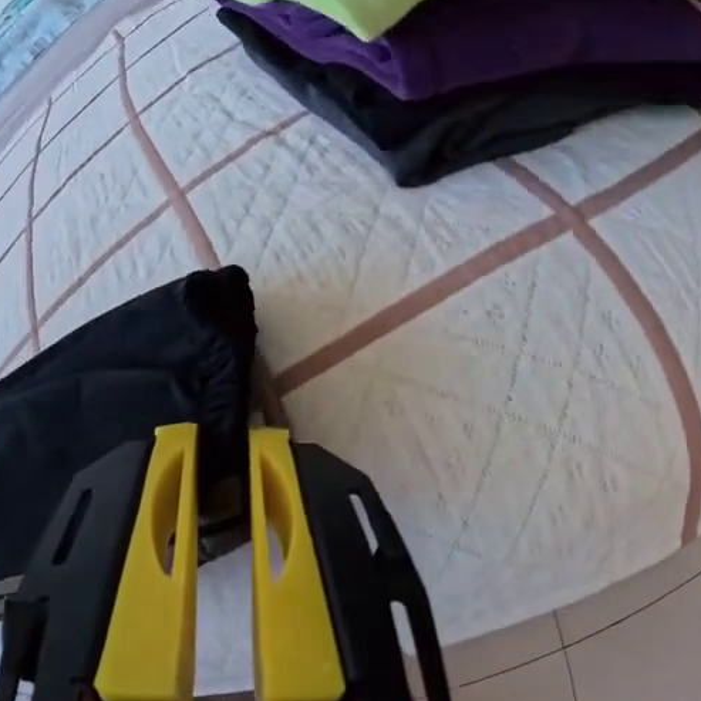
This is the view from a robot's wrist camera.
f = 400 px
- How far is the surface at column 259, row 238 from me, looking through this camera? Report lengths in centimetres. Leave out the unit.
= 25.1
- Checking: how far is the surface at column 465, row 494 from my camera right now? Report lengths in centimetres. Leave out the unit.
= 16.9
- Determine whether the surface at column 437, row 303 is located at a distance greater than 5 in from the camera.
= Yep
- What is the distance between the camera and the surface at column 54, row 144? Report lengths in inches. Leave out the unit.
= 18.4
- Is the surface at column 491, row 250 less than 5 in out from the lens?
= Nope
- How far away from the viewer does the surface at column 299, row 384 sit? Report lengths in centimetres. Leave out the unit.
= 20.7
